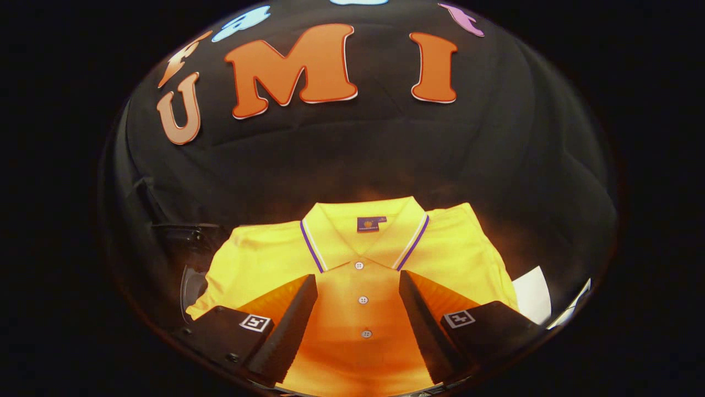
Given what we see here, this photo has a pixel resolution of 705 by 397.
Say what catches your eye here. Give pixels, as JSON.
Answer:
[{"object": "yellow polo shirt", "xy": [358, 264]}, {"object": "white sheet", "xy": [533, 300]}]

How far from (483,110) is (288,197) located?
816 mm

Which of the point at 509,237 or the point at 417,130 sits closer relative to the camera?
the point at 417,130

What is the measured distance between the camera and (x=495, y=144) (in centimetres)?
52.5

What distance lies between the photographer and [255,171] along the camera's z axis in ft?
1.814

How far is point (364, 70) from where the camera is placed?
350 mm

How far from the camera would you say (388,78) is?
370 mm

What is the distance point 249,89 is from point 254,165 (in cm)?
29.7

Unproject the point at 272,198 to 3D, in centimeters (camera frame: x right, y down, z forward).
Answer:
(-32.9, -3.1, 64.7)

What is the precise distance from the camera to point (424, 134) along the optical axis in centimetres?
50.4

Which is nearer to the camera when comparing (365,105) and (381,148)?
(365,105)

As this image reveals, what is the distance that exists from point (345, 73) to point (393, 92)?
0.482 feet

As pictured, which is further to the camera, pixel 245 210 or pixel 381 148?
pixel 245 210

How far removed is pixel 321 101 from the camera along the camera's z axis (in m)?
0.409

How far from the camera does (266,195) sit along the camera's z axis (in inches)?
24.96

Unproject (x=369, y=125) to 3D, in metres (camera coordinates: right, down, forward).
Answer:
(0.035, -0.268, 0.478)

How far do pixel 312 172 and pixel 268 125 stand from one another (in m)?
0.231

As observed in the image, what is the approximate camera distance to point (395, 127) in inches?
19.09
